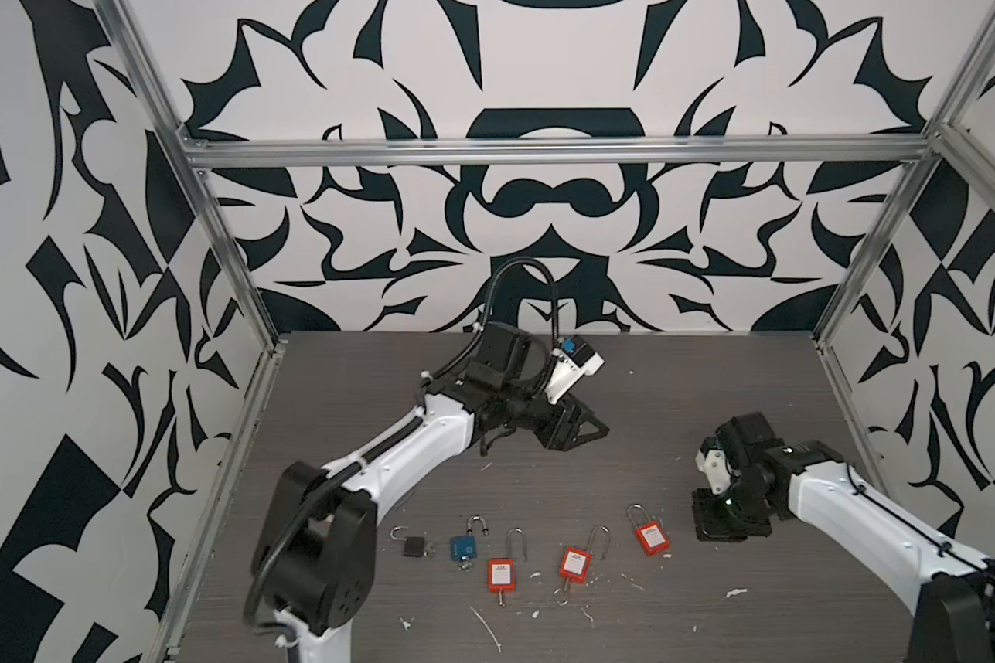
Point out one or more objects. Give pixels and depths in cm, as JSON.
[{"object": "blue padlock", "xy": [466, 546], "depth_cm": 92.7}, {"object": "small black padlock", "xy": [410, 545], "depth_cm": 94.0}]
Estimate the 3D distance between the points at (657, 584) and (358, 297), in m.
0.81
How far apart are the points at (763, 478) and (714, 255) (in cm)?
64.4
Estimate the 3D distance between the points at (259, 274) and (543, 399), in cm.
71.8
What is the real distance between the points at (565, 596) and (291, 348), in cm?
77.5
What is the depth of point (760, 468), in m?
0.65
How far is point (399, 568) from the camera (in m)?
0.93
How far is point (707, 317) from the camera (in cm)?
126.8
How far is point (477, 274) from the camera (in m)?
1.17
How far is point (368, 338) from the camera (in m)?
1.28
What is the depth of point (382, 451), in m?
0.56
